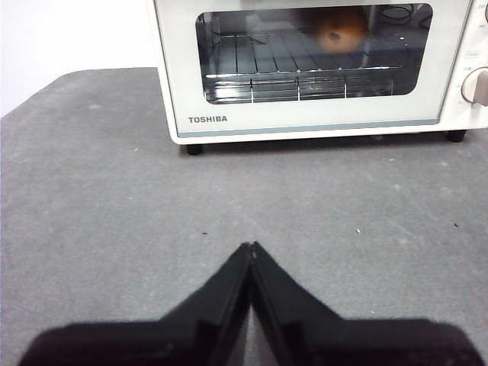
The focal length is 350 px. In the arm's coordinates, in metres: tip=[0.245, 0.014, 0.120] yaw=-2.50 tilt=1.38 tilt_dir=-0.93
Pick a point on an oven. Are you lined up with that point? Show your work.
Oven: at (255, 89)
Where the gripper would land, going straight down: below the image
Offset right in the image ≈ 0.004 m
Offset up in the image ≈ 0.271 m
Image right, in the arm's axes = (cos(yaw), sin(yaw)) = (cos(-2.50), sin(-2.50)) = (-0.801, -0.598)
Image up, in the arm's axes = (-sin(yaw), cos(yaw)) = (0.598, -0.801)
Move = offset right × image right + offset up × image up = 0.004 × (-0.801, -0.598) + 0.271 × (0.598, -0.801) = (0.159, -0.219) m
Goal = tip + move = (0.245, 0.014) + (0.159, -0.219) = (0.404, -0.205) m
Length of the move = √(0.159² + (-0.219)²) = 0.271 m
Lined up (within 0.02 m)? 0.271 ≥ 0.02, so no
